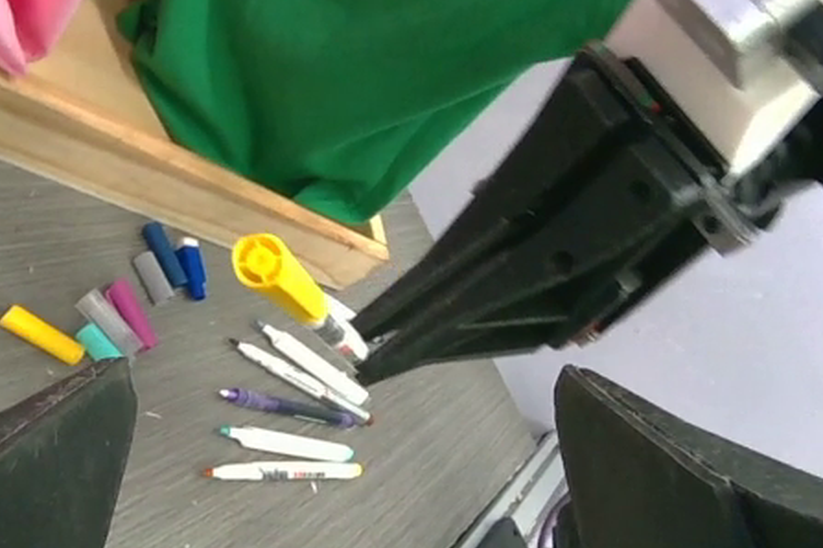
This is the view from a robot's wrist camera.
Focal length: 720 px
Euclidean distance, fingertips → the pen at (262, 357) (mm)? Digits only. 323
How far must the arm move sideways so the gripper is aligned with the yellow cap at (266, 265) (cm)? left by 1.8
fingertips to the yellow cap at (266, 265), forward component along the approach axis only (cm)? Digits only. 2.7
